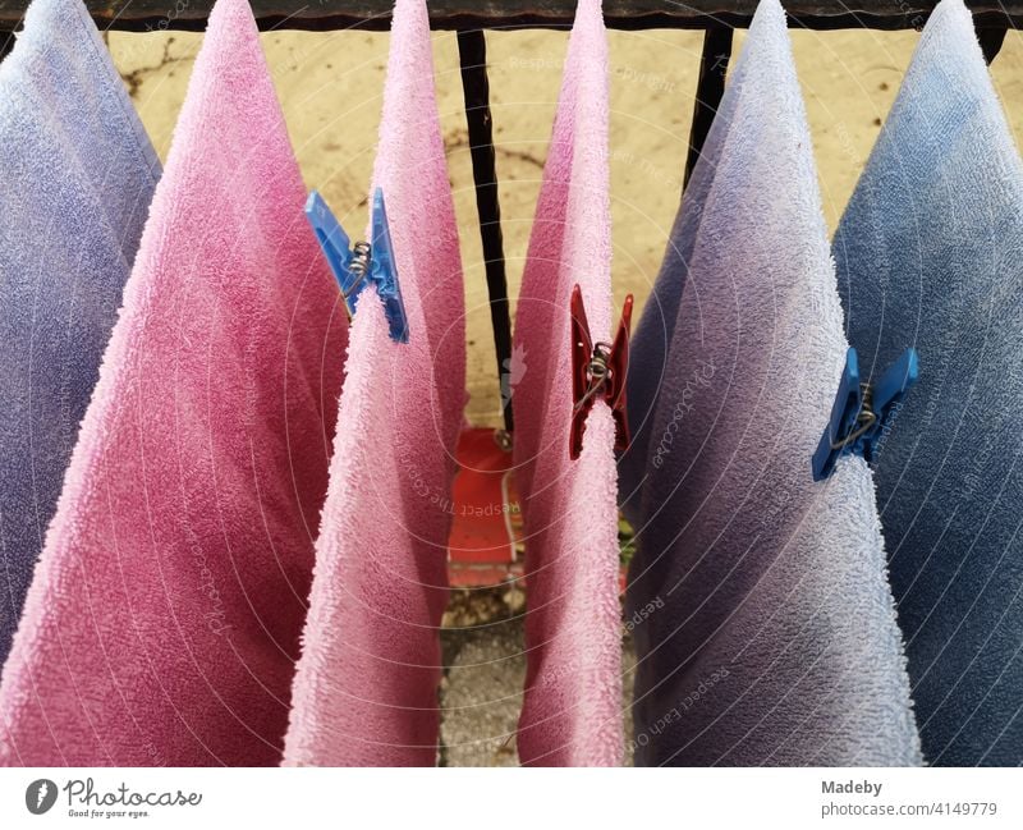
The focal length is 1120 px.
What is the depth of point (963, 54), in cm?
57.2
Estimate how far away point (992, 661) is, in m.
0.53
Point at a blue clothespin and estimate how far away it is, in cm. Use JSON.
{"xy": [361, 260], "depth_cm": 48.5}
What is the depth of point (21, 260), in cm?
54.8
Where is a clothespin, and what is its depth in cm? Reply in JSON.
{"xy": [597, 374], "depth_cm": 47.8}
